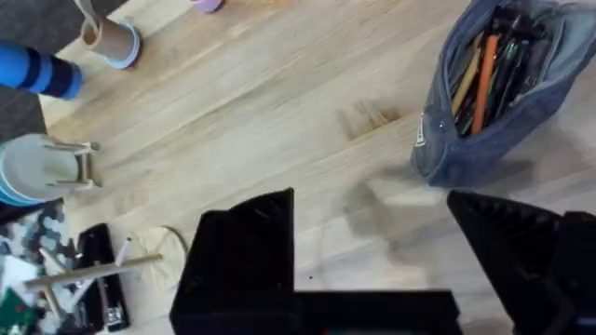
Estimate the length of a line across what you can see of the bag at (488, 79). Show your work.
Physical span: about 12.3 cm
Endpoints: (441, 48), (546, 118)
Apparent span = sqrt((546 - 441)^2 + (118 - 48)^2) = 126 px
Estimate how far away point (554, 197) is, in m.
0.38
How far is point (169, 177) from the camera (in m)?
0.57
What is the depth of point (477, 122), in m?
0.37
